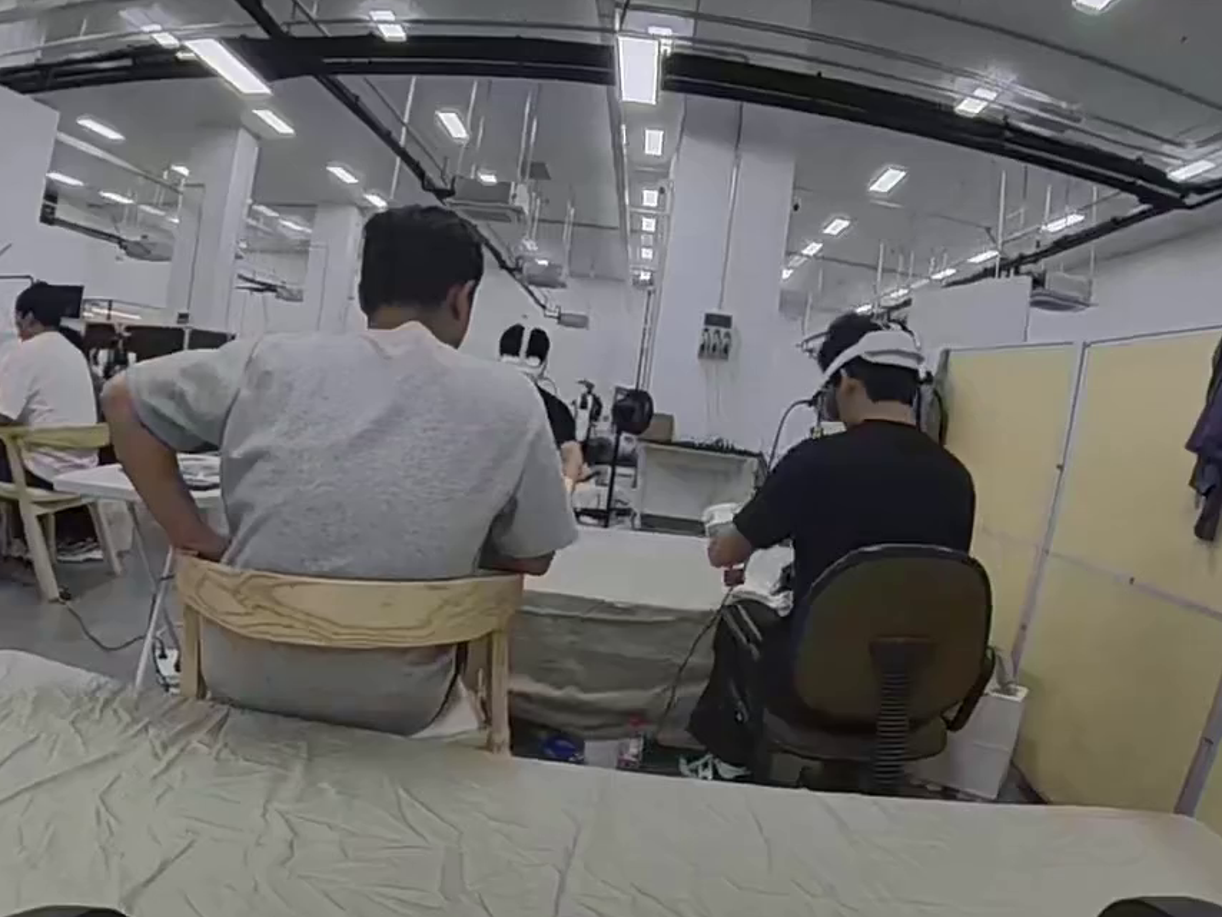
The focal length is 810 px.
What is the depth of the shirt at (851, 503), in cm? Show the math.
Real size ≈ 46.1 cm
Edges: (745, 535), (967, 470)
Apparent size = √((967 − 745)² + (535 − 470)²) = 231 px
Depth = focal length × real size / apparent size = 810 × 46.1 / 231 = 161.6 cm
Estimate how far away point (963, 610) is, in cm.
143.6
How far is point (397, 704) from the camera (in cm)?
113.9
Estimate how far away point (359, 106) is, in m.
6.95
